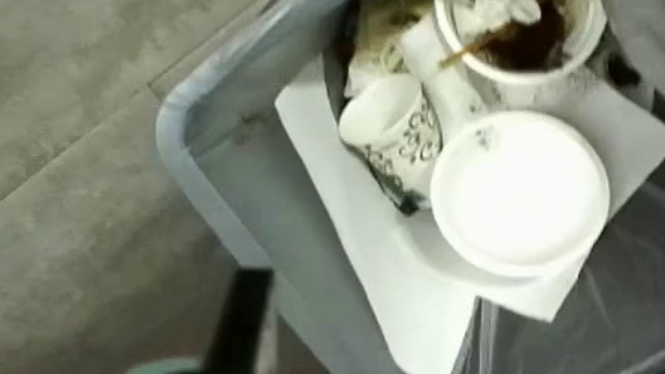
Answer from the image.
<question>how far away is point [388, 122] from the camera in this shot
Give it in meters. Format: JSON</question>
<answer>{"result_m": 0.854}</answer>
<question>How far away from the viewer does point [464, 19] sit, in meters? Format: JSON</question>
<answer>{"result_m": 0.826}</answer>
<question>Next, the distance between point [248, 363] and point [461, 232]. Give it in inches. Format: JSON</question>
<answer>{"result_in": 28.6}</answer>
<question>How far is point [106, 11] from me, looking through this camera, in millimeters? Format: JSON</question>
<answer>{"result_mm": 1162}</answer>
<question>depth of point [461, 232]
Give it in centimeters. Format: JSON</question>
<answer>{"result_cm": 84.1}</answer>
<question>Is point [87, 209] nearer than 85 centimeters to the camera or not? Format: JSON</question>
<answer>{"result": false}</answer>
